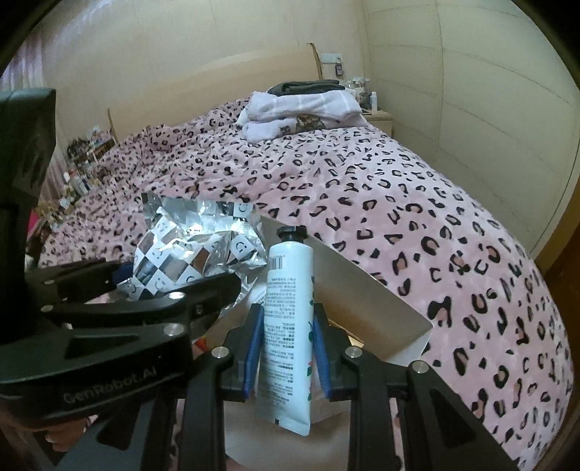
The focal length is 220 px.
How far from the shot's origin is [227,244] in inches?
4.83

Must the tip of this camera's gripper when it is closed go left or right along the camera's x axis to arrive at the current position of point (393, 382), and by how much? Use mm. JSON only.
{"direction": "right", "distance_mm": 37}

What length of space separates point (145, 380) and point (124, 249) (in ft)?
1.77

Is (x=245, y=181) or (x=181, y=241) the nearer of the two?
(x=181, y=241)

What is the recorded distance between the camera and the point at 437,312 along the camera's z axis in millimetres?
237

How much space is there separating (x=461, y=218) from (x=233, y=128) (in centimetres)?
96.5

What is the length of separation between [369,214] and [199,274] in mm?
349

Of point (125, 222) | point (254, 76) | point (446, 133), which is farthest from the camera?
point (254, 76)

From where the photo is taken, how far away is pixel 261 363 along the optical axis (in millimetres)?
102

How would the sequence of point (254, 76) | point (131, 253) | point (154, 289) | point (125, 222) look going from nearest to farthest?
point (154, 289) → point (131, 253) → point (125, 222) → point (254, 76)

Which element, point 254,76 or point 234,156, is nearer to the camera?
point 234,156

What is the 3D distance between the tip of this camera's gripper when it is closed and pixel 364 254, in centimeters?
23.0

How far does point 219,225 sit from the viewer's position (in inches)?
5.16

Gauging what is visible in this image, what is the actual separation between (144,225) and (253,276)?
51.0 centimetres

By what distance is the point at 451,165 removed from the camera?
89.7 centimetres

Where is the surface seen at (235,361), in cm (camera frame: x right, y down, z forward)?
(-1.9, 4.2, 7.6)

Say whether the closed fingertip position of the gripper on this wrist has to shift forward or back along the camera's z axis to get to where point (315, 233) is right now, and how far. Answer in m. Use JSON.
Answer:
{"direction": "forward", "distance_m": 0.248}

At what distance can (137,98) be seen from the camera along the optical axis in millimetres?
1067

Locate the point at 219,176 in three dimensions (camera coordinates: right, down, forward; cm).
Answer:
(-19.6, -21.9, 62.1)

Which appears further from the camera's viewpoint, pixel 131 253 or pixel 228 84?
pixel 228 84

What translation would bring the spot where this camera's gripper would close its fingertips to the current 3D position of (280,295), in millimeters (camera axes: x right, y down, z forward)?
(-4, -15, -22)

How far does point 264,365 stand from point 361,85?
1911mm

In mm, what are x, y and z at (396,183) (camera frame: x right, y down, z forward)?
(249, -150, 443)

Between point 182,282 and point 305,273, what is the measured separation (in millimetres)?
65

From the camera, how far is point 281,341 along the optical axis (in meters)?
0.10

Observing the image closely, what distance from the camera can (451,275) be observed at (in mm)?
264

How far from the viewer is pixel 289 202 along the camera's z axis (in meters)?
0.45
